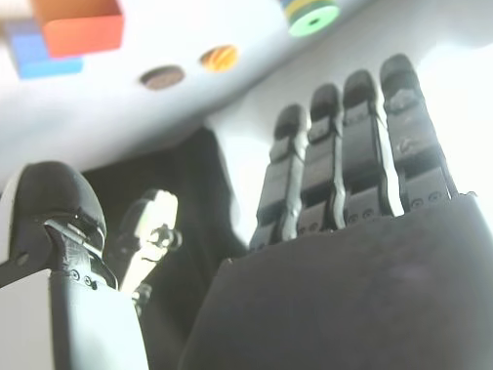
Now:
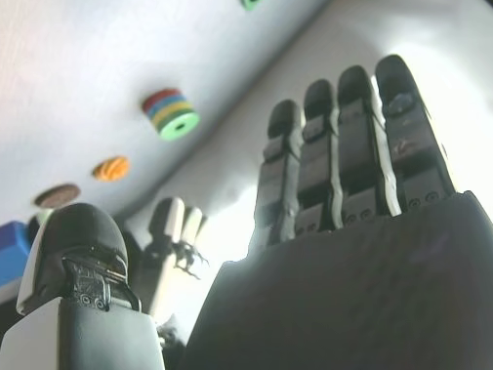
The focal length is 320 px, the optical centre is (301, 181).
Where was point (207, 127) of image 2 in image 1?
[323, 28]
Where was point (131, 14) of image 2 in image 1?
out of view
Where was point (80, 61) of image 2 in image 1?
out of view
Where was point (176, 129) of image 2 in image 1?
[309, 24]
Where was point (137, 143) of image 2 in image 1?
[252, 34]
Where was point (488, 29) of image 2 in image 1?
out of view
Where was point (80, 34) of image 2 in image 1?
out of view
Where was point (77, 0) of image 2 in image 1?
out of view
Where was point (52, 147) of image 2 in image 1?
[175, 21]
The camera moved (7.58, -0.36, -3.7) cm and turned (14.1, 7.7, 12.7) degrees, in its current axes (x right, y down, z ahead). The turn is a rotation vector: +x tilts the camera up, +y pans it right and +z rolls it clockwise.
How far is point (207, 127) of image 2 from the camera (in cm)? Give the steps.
In image 1: (323, 28)
Lens distortion: small
Corrected for the turn = (323, 28) rotated by (-14.1, -7.7, -12.7) degrees = (257, 119)
Shift in x = 257 - 207 = 50 px
Pixels from centre = 257 - 301 = -44 px
Depth = (focal length · move right - pixels from centre · move ahead) / shift = (320 · 7.58 - (-44) · (-3.7)) / 50 = (2425.6 - 162.8) / 50 = 2262.8 / 50 = 45.3 cm
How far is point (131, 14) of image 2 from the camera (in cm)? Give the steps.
In image 1: out of view, so can't triangulate
Depth ≈ 22.1 cm
